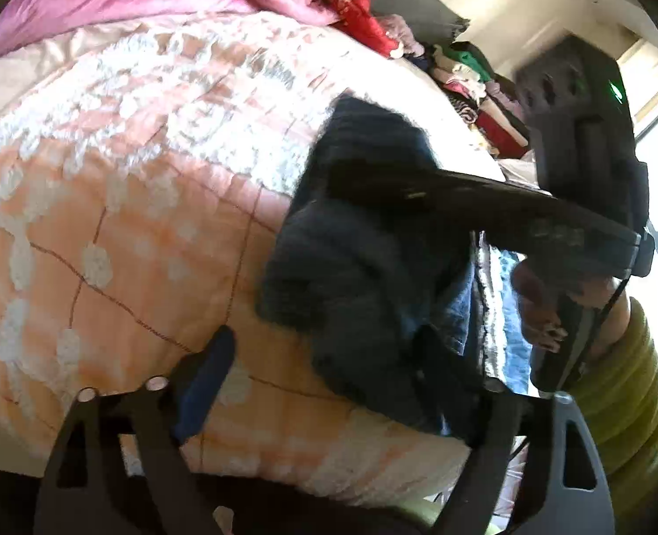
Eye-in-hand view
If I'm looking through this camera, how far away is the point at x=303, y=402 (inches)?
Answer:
5 in
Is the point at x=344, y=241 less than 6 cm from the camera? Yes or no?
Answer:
No
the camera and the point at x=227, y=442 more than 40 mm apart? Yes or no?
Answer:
Yes
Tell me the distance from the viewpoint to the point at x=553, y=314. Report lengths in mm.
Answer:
107 mm
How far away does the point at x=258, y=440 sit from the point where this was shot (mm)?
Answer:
111 mm
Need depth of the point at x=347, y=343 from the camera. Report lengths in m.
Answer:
0.11 m
